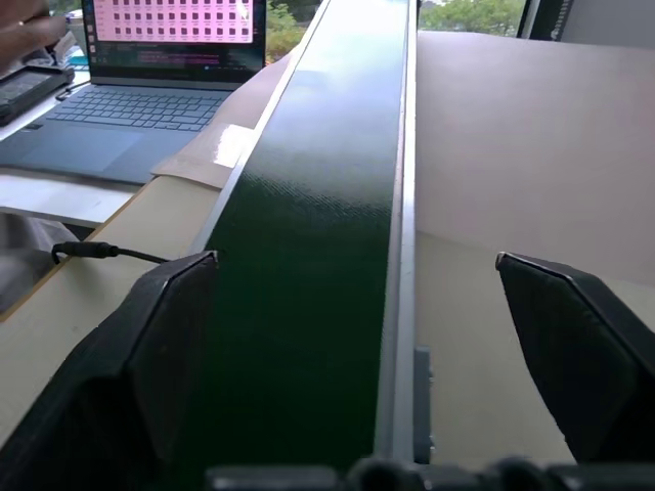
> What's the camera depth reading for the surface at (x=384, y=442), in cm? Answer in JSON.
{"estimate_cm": 11.4}
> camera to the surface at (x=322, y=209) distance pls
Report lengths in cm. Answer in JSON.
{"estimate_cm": 18.1}
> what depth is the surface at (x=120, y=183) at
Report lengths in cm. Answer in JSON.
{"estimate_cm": 45.8}
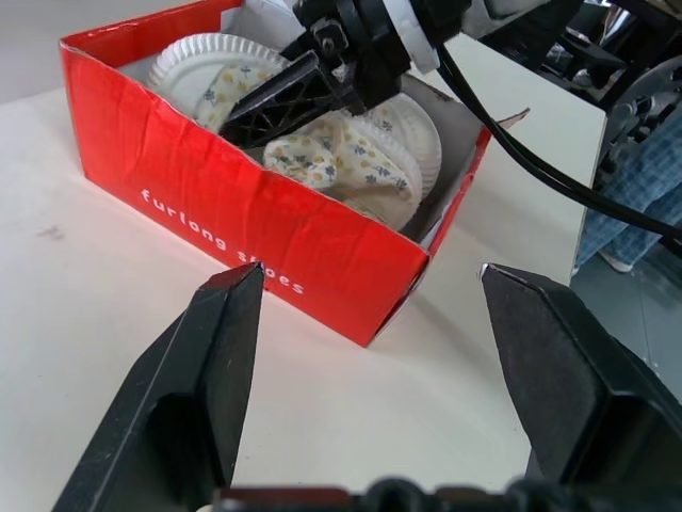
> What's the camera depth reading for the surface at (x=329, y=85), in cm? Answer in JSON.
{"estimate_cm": 19.9}
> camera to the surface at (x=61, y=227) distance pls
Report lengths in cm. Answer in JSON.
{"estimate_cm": 21.4}
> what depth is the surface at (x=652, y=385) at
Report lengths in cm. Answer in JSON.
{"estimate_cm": 6.0}
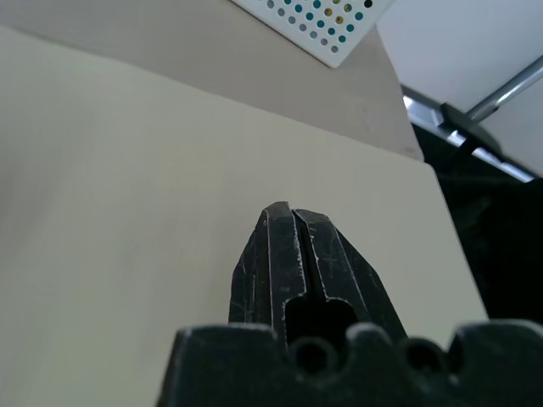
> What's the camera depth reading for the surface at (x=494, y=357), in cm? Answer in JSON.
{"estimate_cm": 5.2}
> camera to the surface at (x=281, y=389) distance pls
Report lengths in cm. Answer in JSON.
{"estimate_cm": 4.8}
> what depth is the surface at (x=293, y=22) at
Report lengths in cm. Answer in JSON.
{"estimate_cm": 27.0}
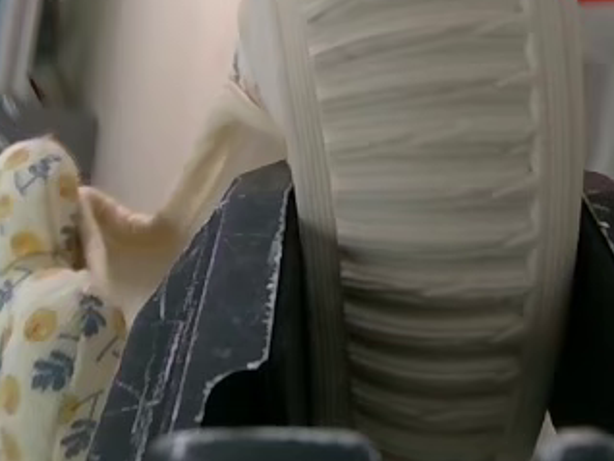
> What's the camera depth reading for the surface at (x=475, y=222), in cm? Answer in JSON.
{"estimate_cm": 6.5}
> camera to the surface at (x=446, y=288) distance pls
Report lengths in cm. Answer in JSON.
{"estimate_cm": 6.7}
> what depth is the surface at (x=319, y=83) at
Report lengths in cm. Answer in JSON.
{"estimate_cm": 6.8}
